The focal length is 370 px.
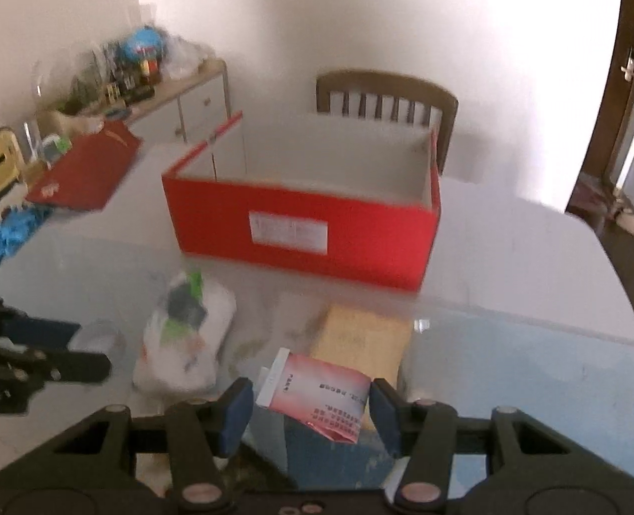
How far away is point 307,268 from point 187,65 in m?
1.047

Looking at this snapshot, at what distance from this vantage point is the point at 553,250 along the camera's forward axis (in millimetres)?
445

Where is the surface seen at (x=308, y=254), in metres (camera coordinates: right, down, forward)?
(-0.009, -0.003, 0.378)

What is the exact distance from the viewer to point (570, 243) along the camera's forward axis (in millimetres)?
461

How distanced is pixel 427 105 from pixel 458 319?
89.1cm

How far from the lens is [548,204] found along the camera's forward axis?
1.177 meters

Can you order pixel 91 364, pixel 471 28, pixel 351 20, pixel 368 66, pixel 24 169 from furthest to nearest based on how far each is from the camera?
pixel 368 66, pixel 351 20, pixel 471 28, pixel 24 169, pixel 91 364

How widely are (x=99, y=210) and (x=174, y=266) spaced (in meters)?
0.223

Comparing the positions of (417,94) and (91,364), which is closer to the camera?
(91,364)

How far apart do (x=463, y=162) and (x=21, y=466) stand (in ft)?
4.368

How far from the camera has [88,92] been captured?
847 millimetres

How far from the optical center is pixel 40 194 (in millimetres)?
500

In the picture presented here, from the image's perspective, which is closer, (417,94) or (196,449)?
(196,449)

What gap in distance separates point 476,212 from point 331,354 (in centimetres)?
34.0

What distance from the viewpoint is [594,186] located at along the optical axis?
7.475 feet

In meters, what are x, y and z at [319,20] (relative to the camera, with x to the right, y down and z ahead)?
(0.010, -0.758, 1.008)

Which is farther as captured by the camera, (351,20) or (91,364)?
(351,20)

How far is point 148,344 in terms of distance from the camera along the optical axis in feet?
0.879

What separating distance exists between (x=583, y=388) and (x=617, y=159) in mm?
2989

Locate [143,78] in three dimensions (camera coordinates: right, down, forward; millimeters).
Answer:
(-568, -615, 1045)

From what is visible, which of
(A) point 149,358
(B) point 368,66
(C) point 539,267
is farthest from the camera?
(B) point 368,66

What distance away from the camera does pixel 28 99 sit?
0.701 m

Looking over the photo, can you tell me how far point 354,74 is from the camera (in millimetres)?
1070
